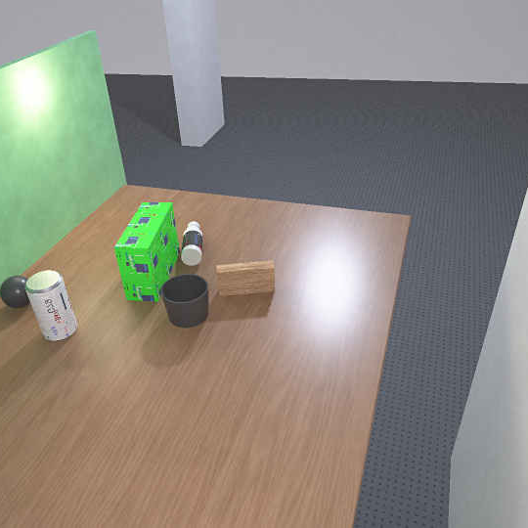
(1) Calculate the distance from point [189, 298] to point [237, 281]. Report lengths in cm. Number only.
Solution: 10
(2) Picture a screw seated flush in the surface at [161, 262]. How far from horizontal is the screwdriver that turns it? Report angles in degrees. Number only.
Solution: 0
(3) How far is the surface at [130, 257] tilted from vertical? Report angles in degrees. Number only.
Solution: 0
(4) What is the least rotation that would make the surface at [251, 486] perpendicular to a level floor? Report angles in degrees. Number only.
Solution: 90
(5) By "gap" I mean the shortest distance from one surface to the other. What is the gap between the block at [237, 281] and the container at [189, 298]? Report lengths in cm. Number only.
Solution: 3
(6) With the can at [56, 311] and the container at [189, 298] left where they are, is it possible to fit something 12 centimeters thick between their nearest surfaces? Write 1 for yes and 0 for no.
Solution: 1
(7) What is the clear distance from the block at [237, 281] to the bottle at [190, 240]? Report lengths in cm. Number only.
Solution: 10
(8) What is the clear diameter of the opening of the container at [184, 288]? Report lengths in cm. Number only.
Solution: 8
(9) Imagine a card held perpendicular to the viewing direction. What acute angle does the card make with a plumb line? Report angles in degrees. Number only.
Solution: 35
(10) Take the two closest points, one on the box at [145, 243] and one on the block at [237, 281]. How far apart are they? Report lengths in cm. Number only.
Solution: 12
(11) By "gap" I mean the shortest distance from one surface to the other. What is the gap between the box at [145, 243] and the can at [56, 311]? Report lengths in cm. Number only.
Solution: 11
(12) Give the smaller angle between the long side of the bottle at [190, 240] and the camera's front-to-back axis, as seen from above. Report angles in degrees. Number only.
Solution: 3
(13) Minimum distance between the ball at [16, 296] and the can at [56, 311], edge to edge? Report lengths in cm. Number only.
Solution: 7
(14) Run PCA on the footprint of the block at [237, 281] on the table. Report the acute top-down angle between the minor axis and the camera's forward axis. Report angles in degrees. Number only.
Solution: 6
